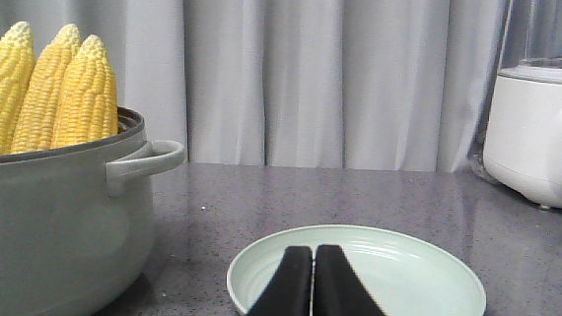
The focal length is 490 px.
Where does the pot sit, left or right, with respect to the gripper? Answer: left
Is the pot still farther away than 30 cm along the line the tool tip is pointing? Answer: no
